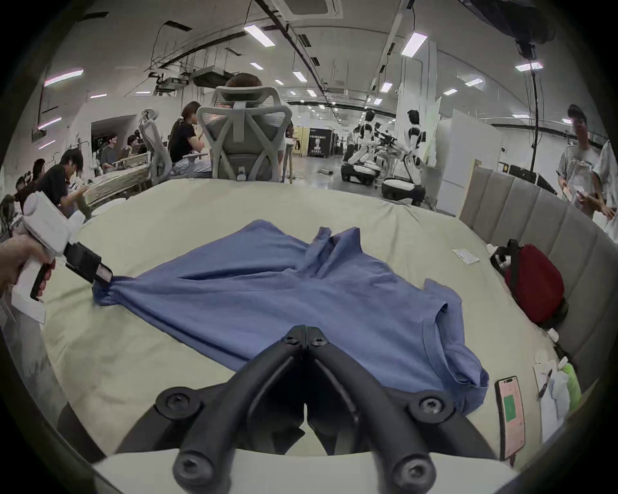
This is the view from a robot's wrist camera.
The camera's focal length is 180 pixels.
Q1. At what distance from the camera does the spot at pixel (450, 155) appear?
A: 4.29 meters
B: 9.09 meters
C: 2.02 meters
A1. C

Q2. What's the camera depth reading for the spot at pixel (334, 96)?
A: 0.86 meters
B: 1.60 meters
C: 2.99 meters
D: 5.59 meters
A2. D

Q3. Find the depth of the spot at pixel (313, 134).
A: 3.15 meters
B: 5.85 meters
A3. B

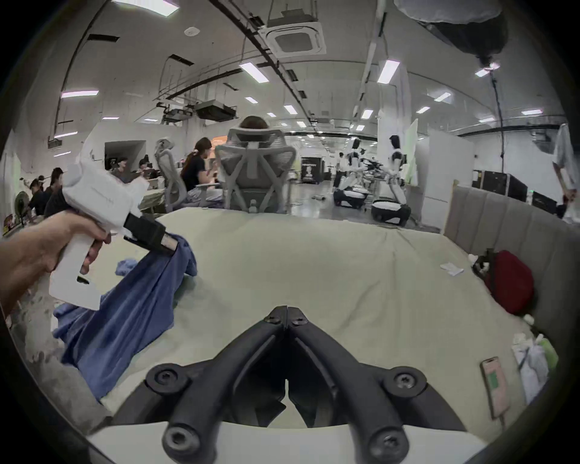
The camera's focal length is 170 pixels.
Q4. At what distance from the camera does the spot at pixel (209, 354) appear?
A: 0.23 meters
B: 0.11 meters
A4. A

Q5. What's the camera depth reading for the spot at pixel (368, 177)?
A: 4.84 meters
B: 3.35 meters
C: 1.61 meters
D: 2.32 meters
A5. B

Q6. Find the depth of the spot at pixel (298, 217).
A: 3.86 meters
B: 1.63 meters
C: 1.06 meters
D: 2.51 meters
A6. C

